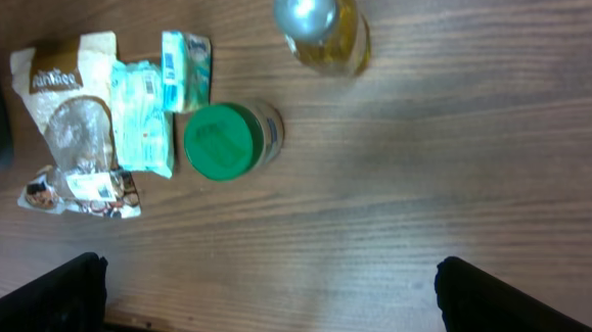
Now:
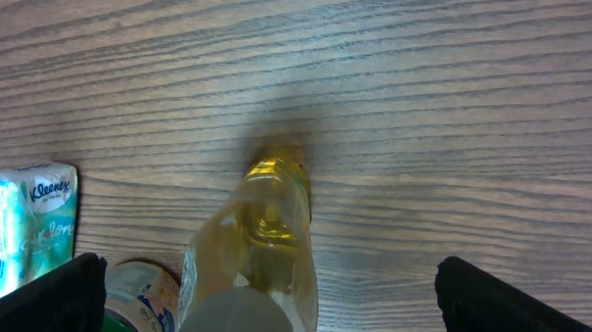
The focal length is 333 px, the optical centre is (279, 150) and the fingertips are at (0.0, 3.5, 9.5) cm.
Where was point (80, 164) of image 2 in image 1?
[211, 37]
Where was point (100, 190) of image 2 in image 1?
[225, 54]
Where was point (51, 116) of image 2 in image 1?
[192, 8]
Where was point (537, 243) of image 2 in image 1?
[567, 54]
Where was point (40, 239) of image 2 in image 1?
[192, 79]
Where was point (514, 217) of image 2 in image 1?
[545, 33]
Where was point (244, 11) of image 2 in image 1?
out of view
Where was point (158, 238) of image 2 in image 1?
[265, 84]
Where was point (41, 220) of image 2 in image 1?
[193, 65]
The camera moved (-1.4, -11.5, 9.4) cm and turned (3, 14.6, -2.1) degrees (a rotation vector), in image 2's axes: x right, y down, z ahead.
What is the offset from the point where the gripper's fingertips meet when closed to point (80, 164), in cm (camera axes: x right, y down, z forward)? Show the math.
Same point in image 1: (211, 37)
Lens distortion: small
Without the rotation = (211, 37) rotated by (-3, -14.6, 2.1) degrees = (122, 43)
Disparity in y = 43 - 164 = -121 px
Pixels from centre = 43 - 150 = -107 px
Depth = (focal length · move down - pixels from centre · move ahead) / disparity = (333 · (-11.5) - (-107) · 9.4) / (-121) = (-3829.5 - (-1005.8)) / (-121) = -2823.7 / (-121) = 23.3 cm
Right of the camera ≈ -14.1 cm
Down from the camera ≈ 1.0 cm
Offset = (right, down, depth) - fingertips = (-14.1, 1.0, 23.3) - (0.0, 3.5, 9.5) = (-14.1, -2.5, 13.8) cm
Would the fingertips close on that exact spot? no
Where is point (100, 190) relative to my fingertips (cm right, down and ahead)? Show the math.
Same point in image 1: (225, 54)
Lens distortion: small
Without the rotation = (225, 54) rotated by (-3, -14.6, 2.1) degrees = (137, 62)
Disparity in y = 62 - 190 = -128 px
Pixels from centre = 62 - 150 = -88 px
Depth = (focal length · move down - pixels from centre · move ahead) / disparity = (333 · (-11.5) - (-88) · 9.4) / (-128) = (-3829.5 - (-827.2)) / (-128) = -3002.3 / (-128) = 23.5 cm
Right of the camera = (x - centre x) · depth / focal length = (100 - 279) · 23.5 / 333 = -12.6 cm
Down from the camera = (y - centre y) · depth / focal length = (190 - 150) · 23.5 / 333 = 2.8 cm
Offset = (right, down, depth) - fingertips = (-12.6, 2.8, 23.5) - (0.0, 3.5, 9.5) = (-12.6, -0.7, 14.0) cm
Would the fingertips close on that exact spot? no
